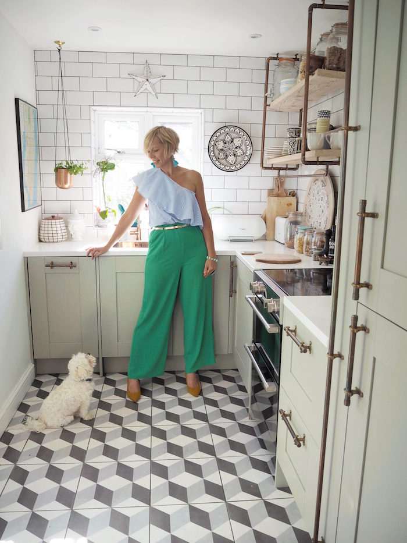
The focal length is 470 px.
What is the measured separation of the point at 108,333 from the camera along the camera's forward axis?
10.7ft

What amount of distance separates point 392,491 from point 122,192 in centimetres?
316

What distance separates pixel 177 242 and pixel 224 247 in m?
0.52

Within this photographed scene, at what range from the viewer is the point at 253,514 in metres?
1.99

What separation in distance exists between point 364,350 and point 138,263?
6.94 feet

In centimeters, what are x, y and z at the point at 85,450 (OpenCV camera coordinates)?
(-62, 93, 243)

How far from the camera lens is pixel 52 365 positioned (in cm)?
336

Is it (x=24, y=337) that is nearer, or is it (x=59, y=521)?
(x=59, y=521)

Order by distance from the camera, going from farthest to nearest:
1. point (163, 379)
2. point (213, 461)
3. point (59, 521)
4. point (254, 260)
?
1. point (163, 379)
2. point (254, 260)
3. point (213, 461)
4. point (59, 521)

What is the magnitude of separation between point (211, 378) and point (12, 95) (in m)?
2.26

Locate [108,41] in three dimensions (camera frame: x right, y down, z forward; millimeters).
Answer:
(-649, -1572, 3189)

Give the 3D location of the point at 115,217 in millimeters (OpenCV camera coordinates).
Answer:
(-698, -431, 3725)

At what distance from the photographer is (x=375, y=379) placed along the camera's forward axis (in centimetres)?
121

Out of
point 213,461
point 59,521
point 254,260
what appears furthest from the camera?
point 254,260

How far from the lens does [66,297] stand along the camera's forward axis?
319cm

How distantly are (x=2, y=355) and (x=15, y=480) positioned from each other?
2.38 feet

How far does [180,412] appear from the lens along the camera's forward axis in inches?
111

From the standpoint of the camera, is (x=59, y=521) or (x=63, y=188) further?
(x=63, y=188)

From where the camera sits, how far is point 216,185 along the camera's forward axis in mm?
3717

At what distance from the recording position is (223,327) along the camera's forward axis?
3.32 meters

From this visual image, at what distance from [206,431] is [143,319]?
2.65 ft

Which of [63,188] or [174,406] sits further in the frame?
[63,188]

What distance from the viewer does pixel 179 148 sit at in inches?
149
